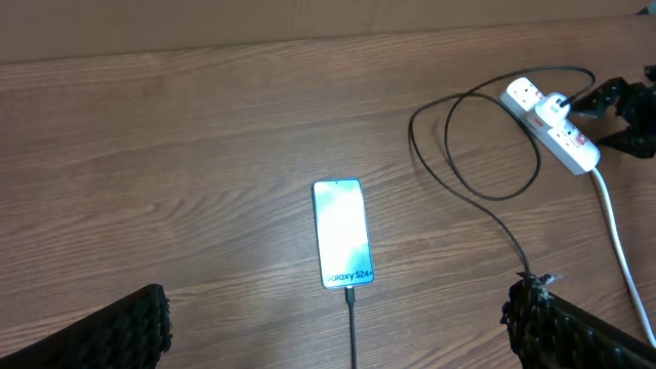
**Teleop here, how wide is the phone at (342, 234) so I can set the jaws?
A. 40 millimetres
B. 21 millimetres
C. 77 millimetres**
C

